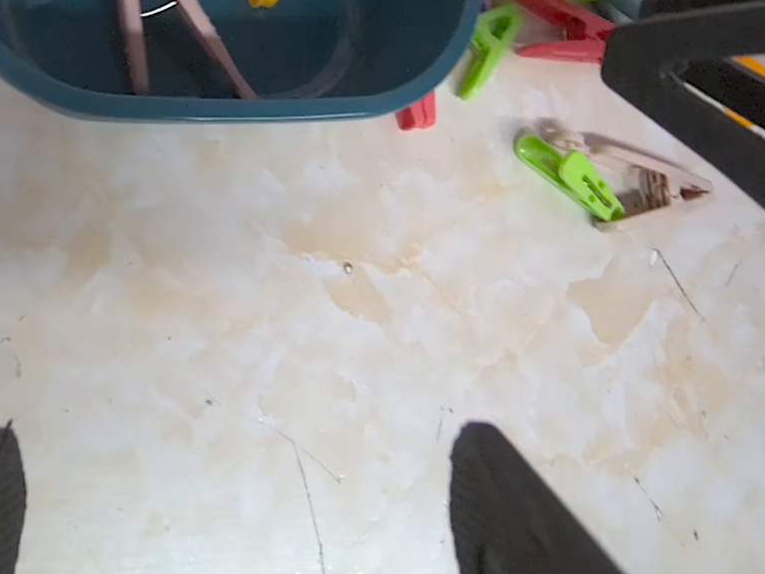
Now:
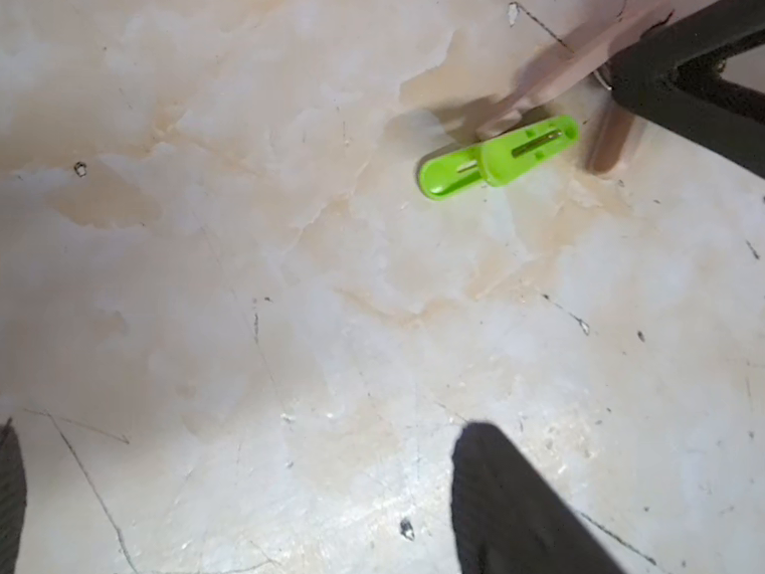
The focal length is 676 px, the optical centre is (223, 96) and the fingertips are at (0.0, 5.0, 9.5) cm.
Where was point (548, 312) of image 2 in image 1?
[636, 493]
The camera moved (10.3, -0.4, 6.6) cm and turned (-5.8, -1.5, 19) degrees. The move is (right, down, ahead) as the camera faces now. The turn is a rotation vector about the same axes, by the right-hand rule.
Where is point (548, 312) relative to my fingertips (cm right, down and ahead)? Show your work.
Match in image 1: (636, 493)
Lens distortion: small
With the camera's turn undone = (636, 493) rotated by (5.8, 1.5, -19) degrees = (736, 262)
Shift in x = 736 - 548 = 188 px
Pixels from centre = 736 - 223 = 513 px
Depth = (focal length * move right - pixels from centre * move ahead) / shift = (676 * 10.3 - 513 * 6.6) / 188 = (6962.8 - 3385.8) / 188 = 3577 / 188 = 19.0 cm
Right of the camera ~ 9.1 cm
Down from the camera ~ 5.7 cm
Offset = (right, down, depth) - fingertips = (9.1, 5.7, 19.0) - (0.0, 5.0, 9.5) = (9.1, 0.7, 9.5) cm
Between the fingers? no
